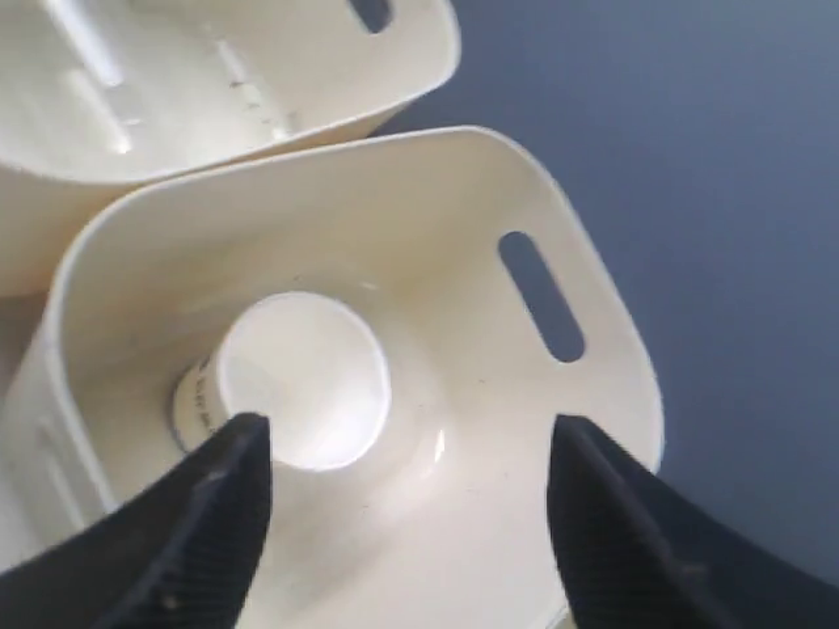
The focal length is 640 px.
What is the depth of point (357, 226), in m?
0.337
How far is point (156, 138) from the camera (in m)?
0.352
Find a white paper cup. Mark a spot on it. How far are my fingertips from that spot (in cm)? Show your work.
Where the fingertips would meet: pixel (414, 460), depth ≈ 12.0 cm
White paper cup: pixel (295, 380), depth ≈ 24.9 cm
Ahead = object depth − fingertip depth = 24.9 − 12.0 = 12.9 cm
Right of the fingertips ≈ -4.6 cm
Down from the fingertips ≈ 0.4 cm
Total distance = √(ahead² + right² + down²) = √(12.9² + (-4.6)² + 0.4²) = 13.7 cm
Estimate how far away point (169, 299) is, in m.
0.301
